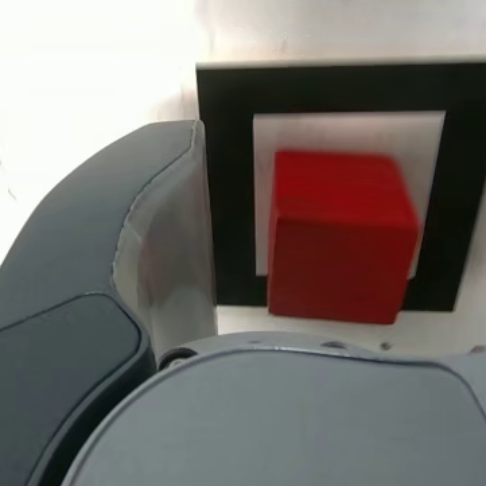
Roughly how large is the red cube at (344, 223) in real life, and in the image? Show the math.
Physical size: about 5.4 cm
Opposite edges: (339, 319), (348, 154)
Apparent size = sqrt((348 - 339)^2 + (319 - 154)^2) = 165 px
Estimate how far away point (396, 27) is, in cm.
15.6
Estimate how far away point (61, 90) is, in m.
0.180
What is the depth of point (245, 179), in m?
0.190
